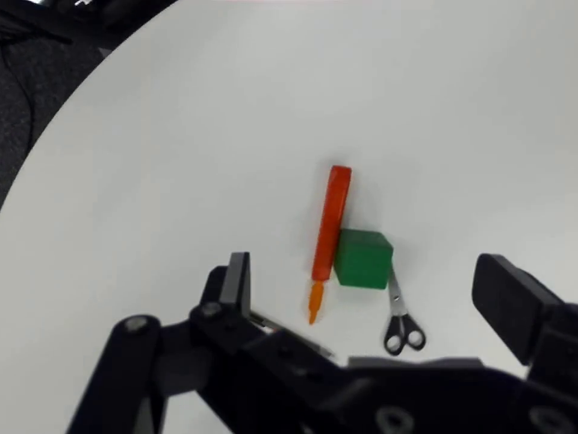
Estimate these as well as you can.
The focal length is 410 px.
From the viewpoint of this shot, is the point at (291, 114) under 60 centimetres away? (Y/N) Y
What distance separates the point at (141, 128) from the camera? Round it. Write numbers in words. forty-three centimetres
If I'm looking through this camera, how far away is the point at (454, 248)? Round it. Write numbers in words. forty-eight centimetres
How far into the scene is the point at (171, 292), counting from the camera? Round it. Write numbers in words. forty-nine centimetres
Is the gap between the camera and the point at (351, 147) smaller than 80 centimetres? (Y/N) Y
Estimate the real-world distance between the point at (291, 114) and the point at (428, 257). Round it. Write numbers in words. twenty-three centimetres
